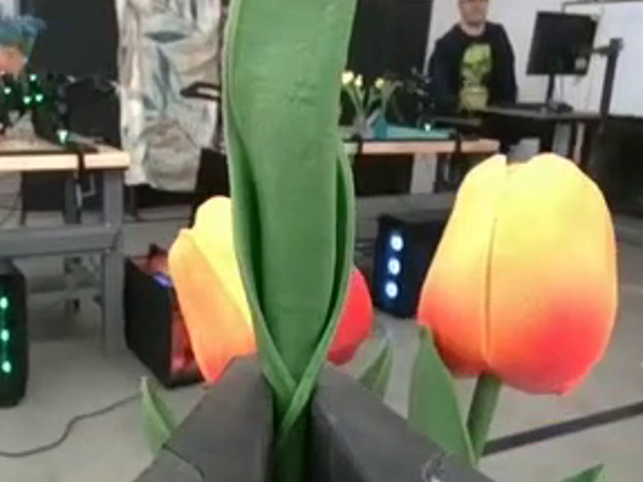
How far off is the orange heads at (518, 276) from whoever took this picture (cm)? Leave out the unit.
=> 12.4
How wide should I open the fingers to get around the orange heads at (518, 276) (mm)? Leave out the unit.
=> 32
